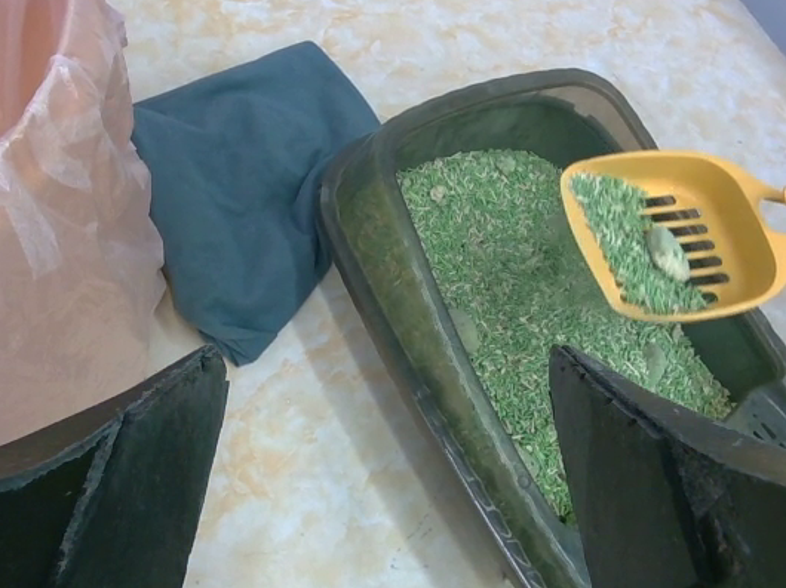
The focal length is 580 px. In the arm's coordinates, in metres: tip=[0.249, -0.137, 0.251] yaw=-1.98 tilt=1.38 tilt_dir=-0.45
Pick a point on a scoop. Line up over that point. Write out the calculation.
Scoop: pixel (705, 197)
Spot straight below the gripper: (302, 502)
Offset right in the picture ≈ 0.208 m
Offset up in the picture ≈ 0.154 m
Picture right, in the arm's axes = (cos(yaw), sin(yaw)) = (cos(-1.98), sin(-1.98)) = (-0.398, -0.917)
Picture up, in the arm's axes = (-sin(yaw), cos(yaw)) = (0.917, -0.398)
Move = offset right × picture right + offset up × picture up = 0.208 × (-0.398, -0.917) + 0.154 × (0.917, -0.398) = (0.058, -0.252) m
Target = tip + move = (0.249, -0.137) + (0.058, -0.252) = (0.307, -0.389) m
Distance to move = √(0.058² + (-0.252)²) = 0.259 m
Lined up before the move (within 0.02 m)? 0.259 ≥ 0.02, so no
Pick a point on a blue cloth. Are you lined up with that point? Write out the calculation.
Blue cloth: pixel (236, 145)
Spot straight below the gripper: (302, 502)
Offset right in the picture ≈ -0.068 m
Offset up in the picture ≈ 0.223 m
Picture right, in the arm's axes = (cos(yaw), sin(yaw)) = (cos(-1.98), sin(-1.98)) = (-0.398, -0.917)
Picture up, in the arm's axes = (-sin(yaw), cos(yaw)) = (0.917, -0.398)
Move = offset right × picture right + offset up × picture up = -0.068 × (-0.398, -0.917) + 0.223 × (0.917, -0.398) = (0.232, -0.026) m
Target = tip + move = (0.249, -0.137) + (0.232, -0.026) = (0.481, -0.163) m
Distance to move = √(0.232² + (-0.026)²) = 0.233 m
Lined up (within 0.02 m)? 0.233 ≥ 0.02, so no
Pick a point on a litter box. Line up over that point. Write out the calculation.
Litter box: pixel (562, 114)
Spot straight below the gripper: (302, 502)
Offset right in the picture ≈ 0.171 m
Offset up in the picture ≈ 0.279 m
Picture right, in the arm's axes = (cos(yaw), sin(yaw)) = (cos(-1.98), sin(-1.98)) = (-0.398, -0.917)
Picture up, in the arm's axes = (-sin(yaw), cos(yaw)) = (0.917, -0.398)
Move = offset right × picture right + offset up × picture up = 0.171 × (-0.398, -0.917) + 0.279 × (0.917, -0.398) = (0.188, -0.268) m
Target = tip + move = (0.249, -0.137) + (0.188, -0.268) = (0.437, -0.405) m
Distance to move = √(0.188² + (-0.268)²) = 0.327 m
Lined up before the move (within 0.02 m)? 0.327 ≥ 0.02, so no
